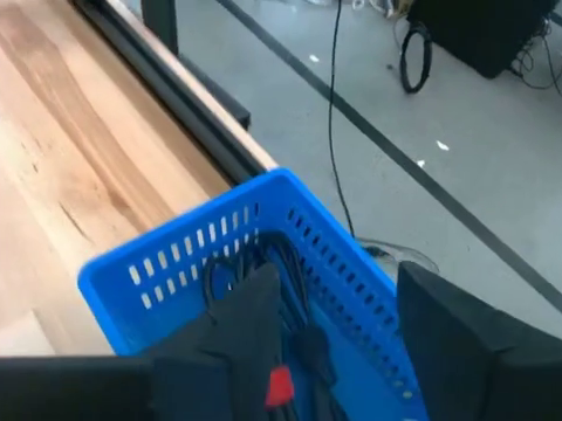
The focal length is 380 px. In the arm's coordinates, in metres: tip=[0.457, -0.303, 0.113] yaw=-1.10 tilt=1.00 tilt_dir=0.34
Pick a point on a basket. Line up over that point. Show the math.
Basket: pixel (178, 263)
Where the gripper would land: (283, 369)
Gap right in the picture ≈ -0.059 m
Gap up in the picture ≈ 0.042 m
Picture right, in the arm's axes = (cos(yaw), sin(yaw)) = (cos(-1.10), sin(-1.10)) = (0.454, -0.891)
Picture up, in the arm's axes = (-sin(yaw), cos(yaw)) = (0.891, 0.454)
Move = gap right * picture right + gap up * picture up = -0.059 * (0.454, -0.891) + 0.042 * (0.891, 0.454) = (0.011, 0.072) m
New position = tip + move = (0.457, -0.303) + (0.011, 0.072) = (0.468, -0.231) m
Length of the move = sqrt(0.011^2 + 0.072^2) = 0.073 m
Lined up before the move (within 0.02 m)? 0.073 >= 0.02, so no
